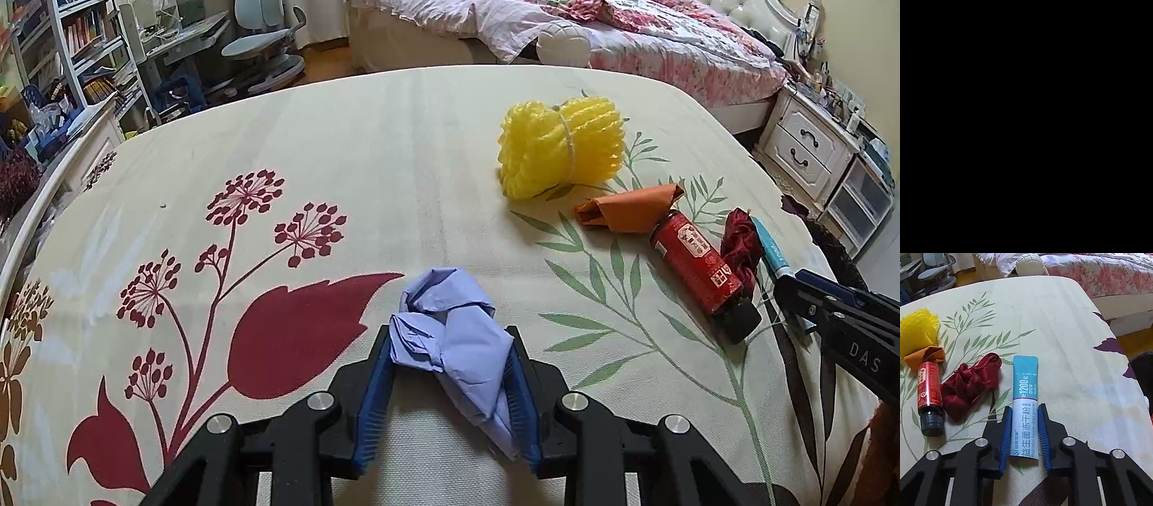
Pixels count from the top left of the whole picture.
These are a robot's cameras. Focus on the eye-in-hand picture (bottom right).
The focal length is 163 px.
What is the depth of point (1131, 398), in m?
0.130
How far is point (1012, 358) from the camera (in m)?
0.162
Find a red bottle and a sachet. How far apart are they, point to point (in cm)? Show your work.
Red bottle: at (929, 393), depth ≈ 11.7 cm
Sachet: at (1025, 404), depth ≈ 12.1 cm
Difference across the image ≈ 7.9 cm
Depth difference = 12.1 − 11.7 = 0.4 cm
Distance = √(difference across the image² + depth difference²) = √(7.9² + 0.4²) = 7.9 cm
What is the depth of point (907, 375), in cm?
15.8
